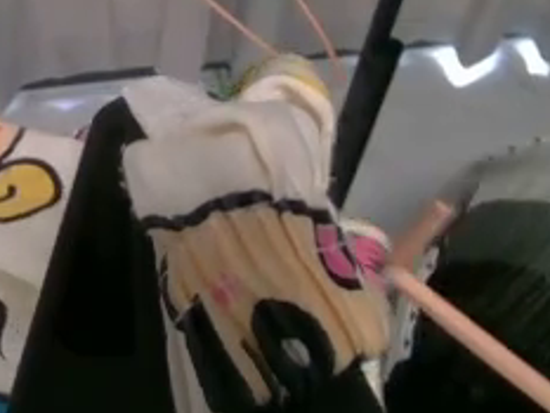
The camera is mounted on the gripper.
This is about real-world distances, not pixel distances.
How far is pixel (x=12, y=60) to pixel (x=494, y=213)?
about 0.95 metres
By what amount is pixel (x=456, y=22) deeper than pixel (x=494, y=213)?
about 0.53 metres
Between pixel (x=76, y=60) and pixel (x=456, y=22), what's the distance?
about 0.83 metres
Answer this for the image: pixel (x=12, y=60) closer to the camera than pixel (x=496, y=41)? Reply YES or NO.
YES
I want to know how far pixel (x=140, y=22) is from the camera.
about 1.57 metres
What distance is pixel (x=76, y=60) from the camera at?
about 1.59 metres
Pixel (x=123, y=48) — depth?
about 1.60 metres
